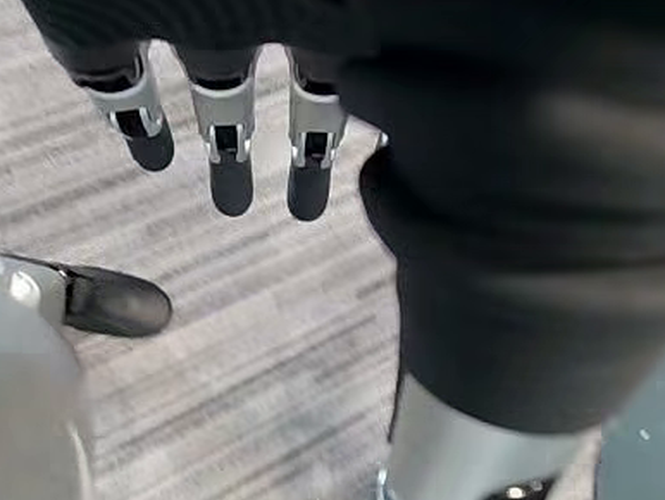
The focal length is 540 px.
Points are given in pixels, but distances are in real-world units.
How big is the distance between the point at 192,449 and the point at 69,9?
0.51 meters

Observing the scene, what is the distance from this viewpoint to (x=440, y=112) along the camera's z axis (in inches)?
2.31

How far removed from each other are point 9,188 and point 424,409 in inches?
20.79

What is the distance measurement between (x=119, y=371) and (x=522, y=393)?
1.654ft

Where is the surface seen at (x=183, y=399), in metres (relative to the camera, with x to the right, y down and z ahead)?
(-0.151, 0.151, 0.523)

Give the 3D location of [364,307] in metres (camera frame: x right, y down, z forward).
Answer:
(0.035, 0.065, 0.605)

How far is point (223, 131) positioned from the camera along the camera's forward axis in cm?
17.3

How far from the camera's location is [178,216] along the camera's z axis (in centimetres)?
54.5

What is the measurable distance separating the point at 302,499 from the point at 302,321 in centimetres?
18.9

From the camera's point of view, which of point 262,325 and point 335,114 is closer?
point 335,114

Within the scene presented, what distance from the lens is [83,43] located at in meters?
0.09

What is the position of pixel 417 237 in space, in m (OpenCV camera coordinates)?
(0.010, -0.001, 0.068)

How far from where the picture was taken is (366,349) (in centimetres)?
59.9

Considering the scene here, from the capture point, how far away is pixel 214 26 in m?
0.08

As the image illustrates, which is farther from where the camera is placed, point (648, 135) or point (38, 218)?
point (38, 218)

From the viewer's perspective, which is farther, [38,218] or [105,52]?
[38,218]

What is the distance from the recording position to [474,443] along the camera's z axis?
3.11 inches

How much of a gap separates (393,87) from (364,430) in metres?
0.57

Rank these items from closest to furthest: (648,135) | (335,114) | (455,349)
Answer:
(648,135)
(455,349)
(335,114)

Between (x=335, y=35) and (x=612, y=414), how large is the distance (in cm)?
6.2

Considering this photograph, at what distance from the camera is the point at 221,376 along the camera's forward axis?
54.0 centimetres

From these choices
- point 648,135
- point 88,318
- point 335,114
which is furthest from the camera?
point 88,318

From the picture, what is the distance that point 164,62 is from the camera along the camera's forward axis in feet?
1.83
